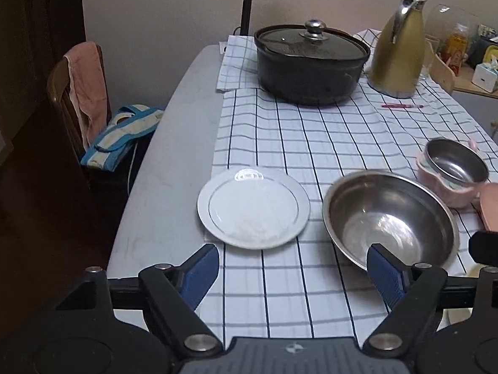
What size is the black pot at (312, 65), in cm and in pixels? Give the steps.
True span ≈ 24.7 cm
Edge pixels: (257, 69), (368, 57)
Span in pixels = √((368 - 257)² + (69 - 57)²) = 112 px
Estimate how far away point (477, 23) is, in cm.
106.1
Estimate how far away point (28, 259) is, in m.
1.020
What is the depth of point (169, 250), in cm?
37.0
